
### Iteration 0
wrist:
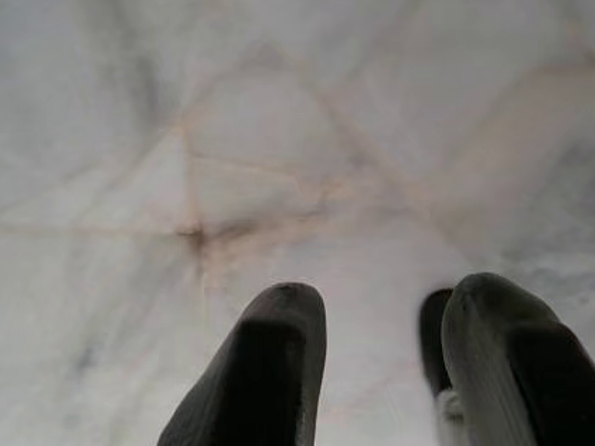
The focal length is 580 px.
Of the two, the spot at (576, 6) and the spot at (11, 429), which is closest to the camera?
the spot at (576, 6)

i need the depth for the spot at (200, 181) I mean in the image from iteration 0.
around 0.728 m

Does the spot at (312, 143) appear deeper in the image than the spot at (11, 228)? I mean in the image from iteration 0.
no


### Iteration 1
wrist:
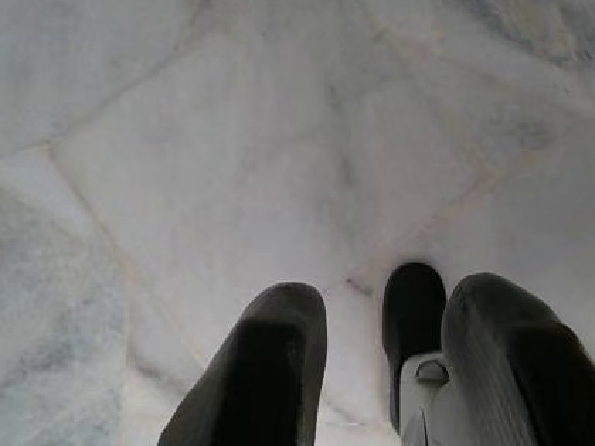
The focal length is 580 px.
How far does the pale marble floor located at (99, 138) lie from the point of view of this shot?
around 0.697 m

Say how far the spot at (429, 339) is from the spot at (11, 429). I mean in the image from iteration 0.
around 0.568 m

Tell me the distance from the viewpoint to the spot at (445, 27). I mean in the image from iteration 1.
around 0.663 m

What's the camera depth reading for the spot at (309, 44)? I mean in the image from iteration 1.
around 0.676 m

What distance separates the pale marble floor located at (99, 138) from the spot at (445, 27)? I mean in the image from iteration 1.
around 0.416 m

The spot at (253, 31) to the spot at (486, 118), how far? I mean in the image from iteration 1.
around 0.284 m

